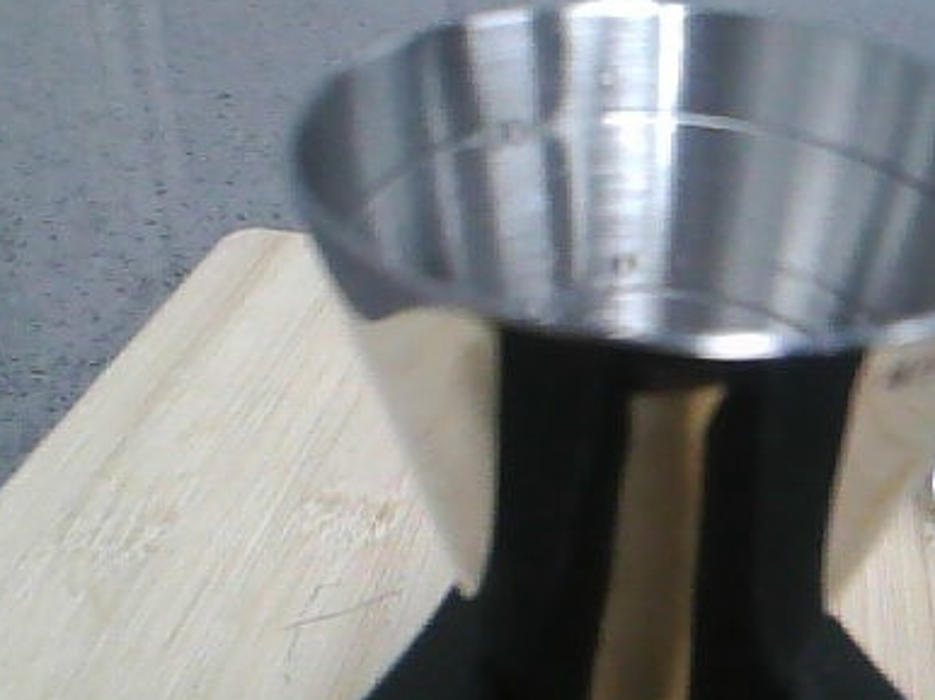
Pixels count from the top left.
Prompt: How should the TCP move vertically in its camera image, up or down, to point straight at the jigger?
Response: Up

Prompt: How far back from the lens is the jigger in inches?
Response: Roughly 3.8 in

